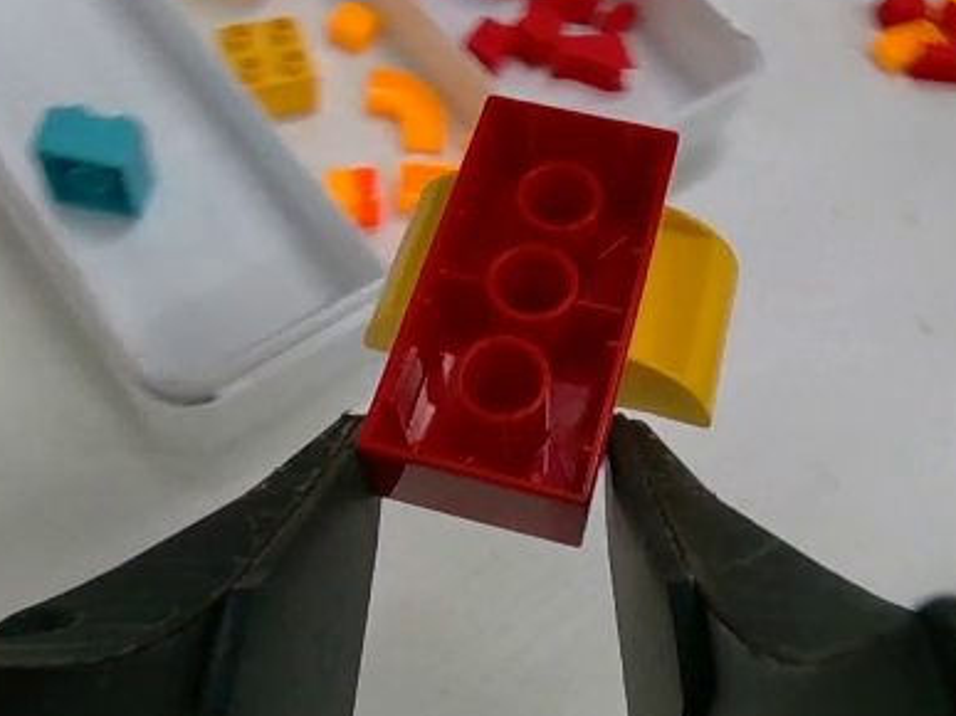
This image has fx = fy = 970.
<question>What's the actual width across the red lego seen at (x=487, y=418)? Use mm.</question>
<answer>31 mm</answer>
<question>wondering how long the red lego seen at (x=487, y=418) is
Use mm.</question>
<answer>65 mm</answer>
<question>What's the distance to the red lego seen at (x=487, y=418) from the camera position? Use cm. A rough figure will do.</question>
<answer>13 cm</answer>
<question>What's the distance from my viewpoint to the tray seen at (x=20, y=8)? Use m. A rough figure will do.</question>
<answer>0.37 m</answer>
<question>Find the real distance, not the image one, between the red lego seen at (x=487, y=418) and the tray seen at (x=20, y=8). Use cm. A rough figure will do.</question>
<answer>34 cm</answer>
